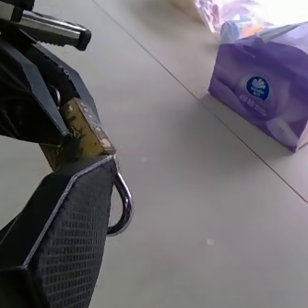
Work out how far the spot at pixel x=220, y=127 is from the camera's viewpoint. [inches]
15.1 in or so.
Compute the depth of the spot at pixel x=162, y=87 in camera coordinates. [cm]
It's 42.8 cm away.
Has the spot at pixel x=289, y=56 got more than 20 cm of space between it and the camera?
Yes
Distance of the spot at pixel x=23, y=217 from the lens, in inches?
2.8 in, roughly.
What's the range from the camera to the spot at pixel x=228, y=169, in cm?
Estimated at 33.8 cm.
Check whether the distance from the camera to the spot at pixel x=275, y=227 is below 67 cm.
Yes
